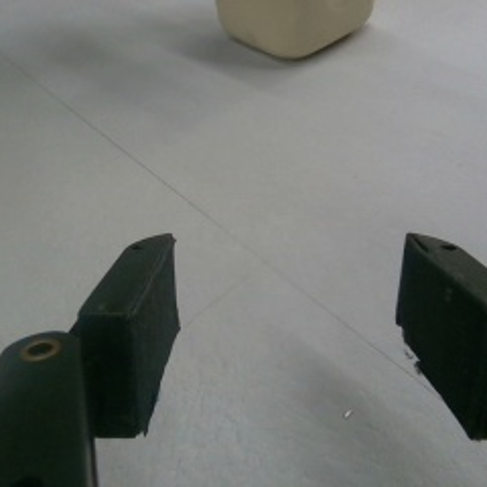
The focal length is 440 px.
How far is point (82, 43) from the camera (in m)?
0.32
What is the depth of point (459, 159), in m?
0.20
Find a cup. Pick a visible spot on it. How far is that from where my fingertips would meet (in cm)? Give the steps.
Where the fingertips would meet: pixel (283, 268), depth ≈ 11.2 cm
Cup: pixel (293, 23), depth ≈ 24.2 cm
Ahead = object depth − fingertip depth = 24.2 − 11.2 = 13.0 cm
Right of the fingertips ≈ 1.6 cm
Down from the fingertips ≈ -12.7 cm
Total distance = √(ahead² + right² + down²) = √(13.0² + 1.6² + (-12.7)²) = 18.2 cm
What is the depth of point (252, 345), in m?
0.15
